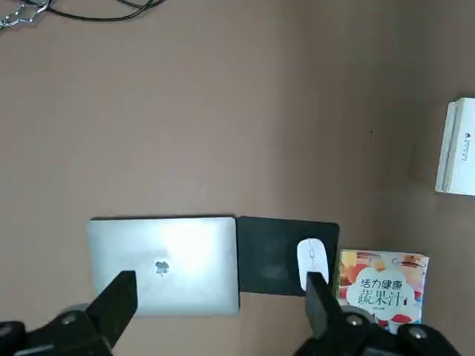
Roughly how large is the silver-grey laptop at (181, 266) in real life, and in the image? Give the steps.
True span ≈ 30.4 cm
Edge pixels: (92, 268), (237, 265)
Span in pixels = √((237 − 92)² + (268 − 265)²) = 145 px
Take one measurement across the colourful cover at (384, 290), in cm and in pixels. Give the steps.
True span ≈ 17.4 cm
Edge pixels: (337, 285), (422, 295)
Span in pixels = √((422 − 337)² + (295 − 285)²) = 86 px
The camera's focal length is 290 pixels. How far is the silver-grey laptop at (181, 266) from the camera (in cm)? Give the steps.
Distance = focal length × true span / span in pixels = 290 × 30.4 / 145 = 60.8 cm
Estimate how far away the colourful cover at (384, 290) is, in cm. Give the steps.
Distance = focal length × true span / span in pixels = 290 × 17.4 / 86 = 58.7 cm
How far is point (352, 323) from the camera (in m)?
0.093
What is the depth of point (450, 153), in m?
0.526
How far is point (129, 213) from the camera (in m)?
0.589
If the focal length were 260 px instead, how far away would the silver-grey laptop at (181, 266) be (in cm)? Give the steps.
Distance = focal length × true span / span in pixels = 260 × 30.4 / 145 = 54.5 cm
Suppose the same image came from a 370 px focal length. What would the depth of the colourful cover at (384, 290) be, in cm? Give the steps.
Distance = focal length × true span / span in pixels = 370 × 17.4 / 86 = 74.9 cm
